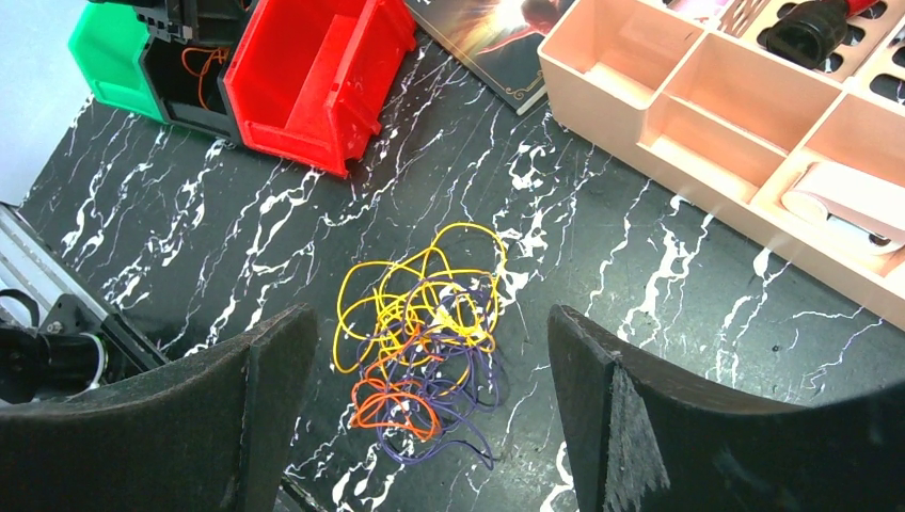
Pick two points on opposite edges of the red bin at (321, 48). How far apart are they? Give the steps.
Real size ≈ 13.4 cm
Opposite edges: (241, 40), (386, 97)
Size in pixels = √((386 - 241)² + (97 - 40)²) = 156 px
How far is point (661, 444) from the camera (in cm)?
7.1
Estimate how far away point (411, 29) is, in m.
0.43
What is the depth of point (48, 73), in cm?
58.8
